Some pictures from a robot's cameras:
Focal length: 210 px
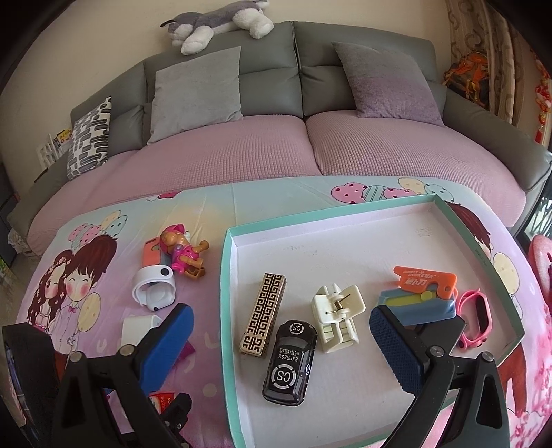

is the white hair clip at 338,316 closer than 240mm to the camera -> yes
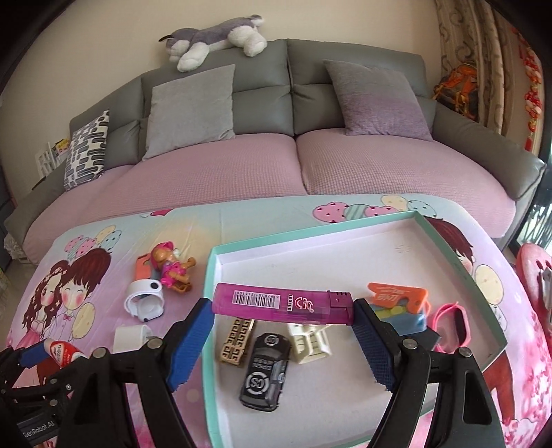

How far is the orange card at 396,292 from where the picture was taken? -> 165mm
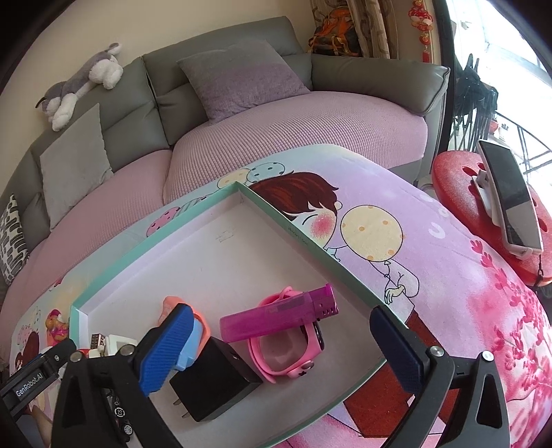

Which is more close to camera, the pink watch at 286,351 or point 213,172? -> the pink watch at 286,351
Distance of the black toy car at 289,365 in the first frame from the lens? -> 132mm
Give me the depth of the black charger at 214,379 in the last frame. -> 106mm
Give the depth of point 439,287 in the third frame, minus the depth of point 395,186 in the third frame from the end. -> -171mm
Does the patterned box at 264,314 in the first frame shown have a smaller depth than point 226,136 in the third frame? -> yes
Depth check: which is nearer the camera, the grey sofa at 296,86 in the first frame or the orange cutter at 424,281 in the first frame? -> the orange cutter
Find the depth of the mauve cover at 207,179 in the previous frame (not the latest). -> 471mm
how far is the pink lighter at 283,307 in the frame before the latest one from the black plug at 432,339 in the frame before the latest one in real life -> 139mm
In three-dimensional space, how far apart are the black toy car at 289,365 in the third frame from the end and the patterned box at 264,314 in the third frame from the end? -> 54mm
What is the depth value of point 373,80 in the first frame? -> 543mm
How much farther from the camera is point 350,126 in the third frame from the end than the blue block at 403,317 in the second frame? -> 391mm
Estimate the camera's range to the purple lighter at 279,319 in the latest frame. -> 126mm
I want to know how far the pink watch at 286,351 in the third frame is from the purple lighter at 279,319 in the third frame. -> 32mm
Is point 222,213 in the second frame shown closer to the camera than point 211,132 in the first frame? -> yes
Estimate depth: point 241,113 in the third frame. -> 597mm
